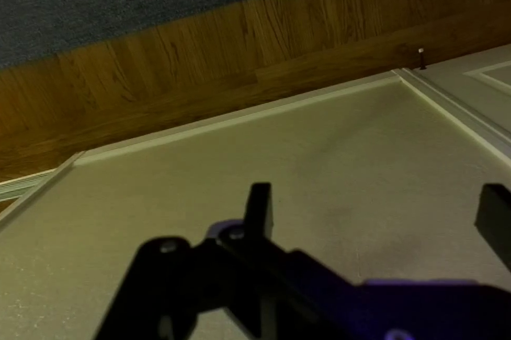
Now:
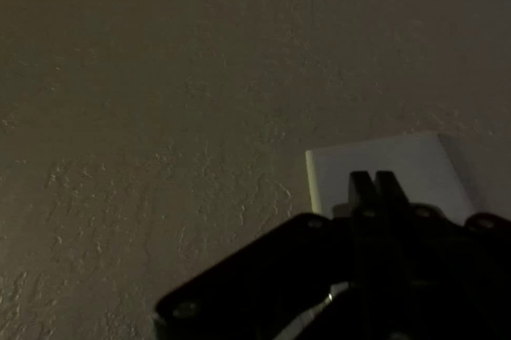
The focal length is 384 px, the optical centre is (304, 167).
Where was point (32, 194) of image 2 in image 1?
out of view
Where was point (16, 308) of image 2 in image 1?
out of view
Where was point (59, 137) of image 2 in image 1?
out of view
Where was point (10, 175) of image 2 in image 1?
out of view
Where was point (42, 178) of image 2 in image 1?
out of view
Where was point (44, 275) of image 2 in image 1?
out of view
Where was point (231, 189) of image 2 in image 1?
out of view
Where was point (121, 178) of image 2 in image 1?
out of view
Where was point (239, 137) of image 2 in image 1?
out of view
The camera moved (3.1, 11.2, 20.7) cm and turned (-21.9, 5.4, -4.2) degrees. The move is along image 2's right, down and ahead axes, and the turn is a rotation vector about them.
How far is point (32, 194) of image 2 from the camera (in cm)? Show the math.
In image 1: out of view, so can't triangulate
Estimated depth ~ 24.8 cm
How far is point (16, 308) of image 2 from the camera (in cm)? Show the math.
In image 1: out of view, so can't triangulate
Estimated depth ~ 19.3 cm
